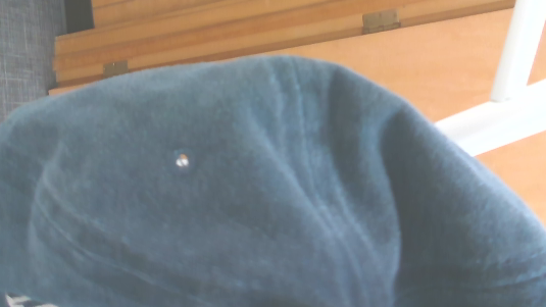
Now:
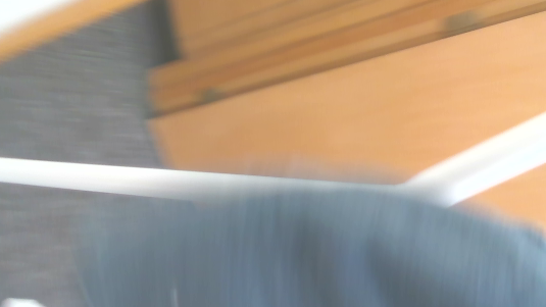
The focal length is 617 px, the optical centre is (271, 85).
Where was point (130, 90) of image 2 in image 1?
[33, 55]
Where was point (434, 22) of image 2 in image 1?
[357, 18]
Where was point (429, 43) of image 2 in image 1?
[350, 37]
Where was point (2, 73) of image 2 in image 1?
out of view
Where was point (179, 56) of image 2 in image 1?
[94, 26]
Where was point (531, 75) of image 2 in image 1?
[444, 79]
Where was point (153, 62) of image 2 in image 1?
[63, 29]
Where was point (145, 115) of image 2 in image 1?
[49, 85]
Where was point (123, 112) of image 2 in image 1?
[24, 79]
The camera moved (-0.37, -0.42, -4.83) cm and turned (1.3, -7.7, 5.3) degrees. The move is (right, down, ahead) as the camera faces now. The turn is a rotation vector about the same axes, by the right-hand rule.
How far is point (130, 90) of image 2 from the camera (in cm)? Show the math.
Match in image 1: (33, 55)
Lens distortion: small
Corrected for the turn = (33, 55) rotated by (-1.3, 7.7, -5.3) degrees = (123, 87)
Disparity in x = 123 - 130 = -7 px, too small to triangulate
Depth: about 191.4 cm
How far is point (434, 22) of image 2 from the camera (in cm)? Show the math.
Match in image 1: (357, 18)
Lens distortion: small
Corrected for the turn = (357, 18) rotated by (-1.3, 7.7, -5.3) degrees = (437, 19)
Disparity in x = 437 - 434 = 3 px, too small to triangulate
Depth: about 150.6 cm
